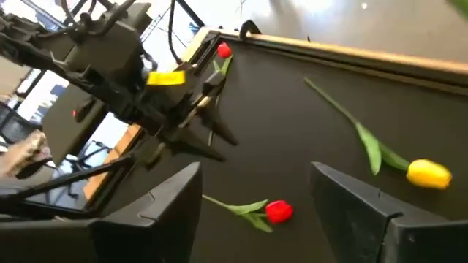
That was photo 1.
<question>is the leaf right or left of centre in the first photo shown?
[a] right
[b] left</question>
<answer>a</answer>
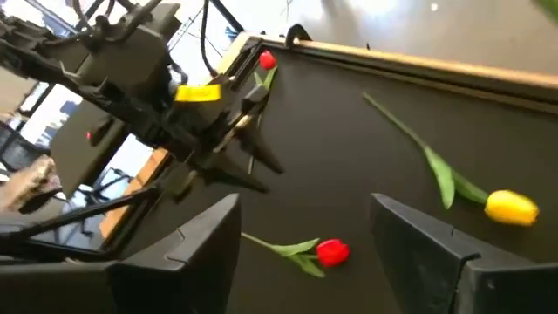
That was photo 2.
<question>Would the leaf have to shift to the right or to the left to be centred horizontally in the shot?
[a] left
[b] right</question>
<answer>a</answer>
